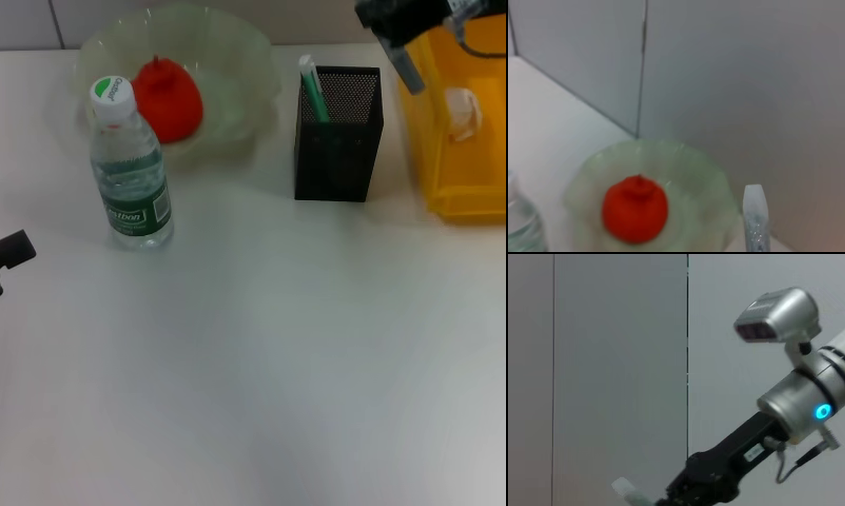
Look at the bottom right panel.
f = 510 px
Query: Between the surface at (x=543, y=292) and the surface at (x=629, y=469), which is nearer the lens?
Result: the surface at (x=543, y=292)
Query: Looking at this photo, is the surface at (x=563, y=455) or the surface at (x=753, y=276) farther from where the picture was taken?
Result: the surface at (x=753, y=276)
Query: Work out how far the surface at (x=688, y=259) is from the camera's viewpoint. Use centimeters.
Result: 104.3 cm
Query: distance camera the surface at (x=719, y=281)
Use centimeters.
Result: 101.7 cm
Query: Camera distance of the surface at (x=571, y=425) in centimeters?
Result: 68.8 cm
